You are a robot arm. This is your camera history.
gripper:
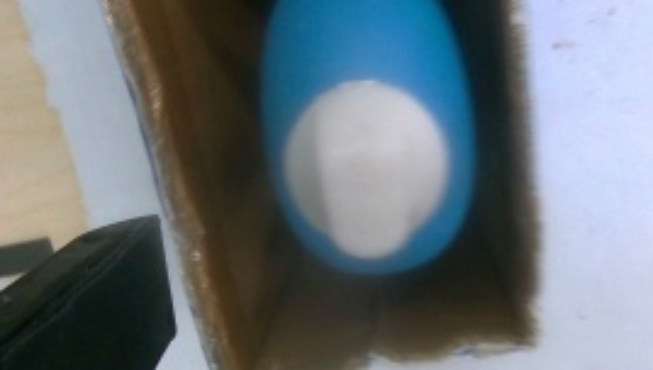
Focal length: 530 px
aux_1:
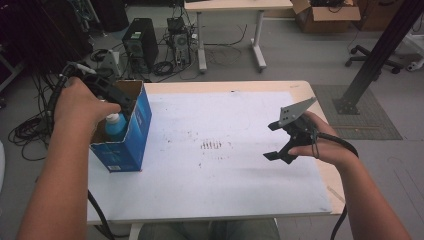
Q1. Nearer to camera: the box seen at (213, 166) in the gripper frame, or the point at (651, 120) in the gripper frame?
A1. the box seen at (213, 166) in the gripper frame

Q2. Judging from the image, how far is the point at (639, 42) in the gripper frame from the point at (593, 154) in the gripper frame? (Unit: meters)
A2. approx. 0.063 metres

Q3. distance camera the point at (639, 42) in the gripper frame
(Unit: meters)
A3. approx. 0.270 metres

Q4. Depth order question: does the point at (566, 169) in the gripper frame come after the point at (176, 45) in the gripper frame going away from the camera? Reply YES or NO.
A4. YES

